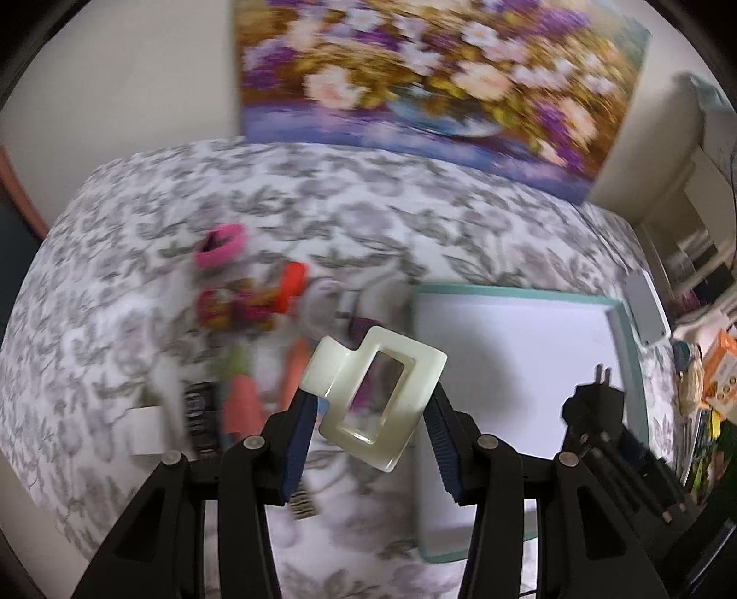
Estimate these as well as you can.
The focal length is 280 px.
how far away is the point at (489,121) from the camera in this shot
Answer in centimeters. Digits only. 30
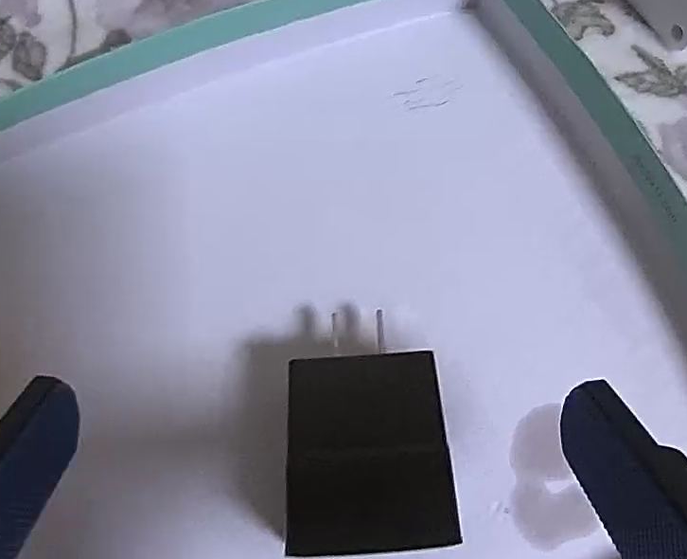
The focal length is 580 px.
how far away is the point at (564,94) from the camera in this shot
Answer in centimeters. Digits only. 19
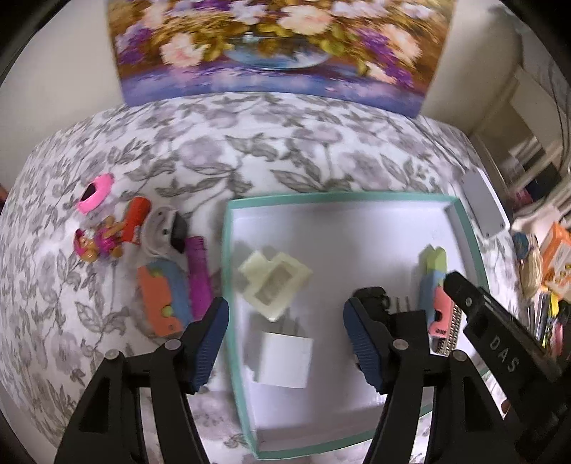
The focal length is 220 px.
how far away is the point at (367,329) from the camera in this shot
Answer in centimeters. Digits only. 8
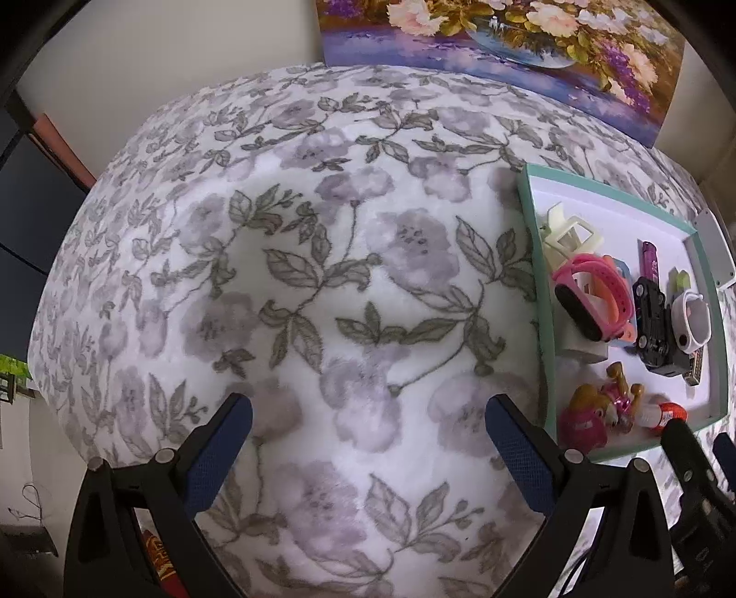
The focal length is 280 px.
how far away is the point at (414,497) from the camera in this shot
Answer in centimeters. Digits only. 15
